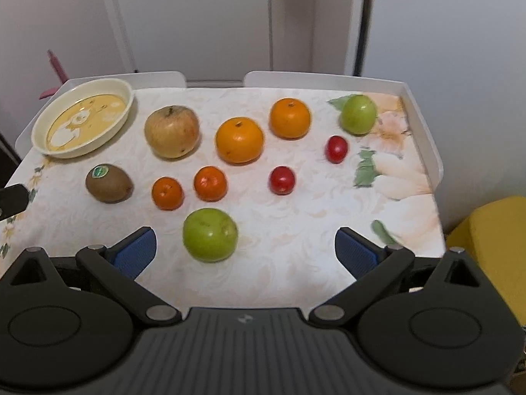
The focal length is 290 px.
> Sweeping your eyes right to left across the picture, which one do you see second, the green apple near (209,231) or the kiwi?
the kiwi
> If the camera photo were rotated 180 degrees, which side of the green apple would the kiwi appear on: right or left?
right
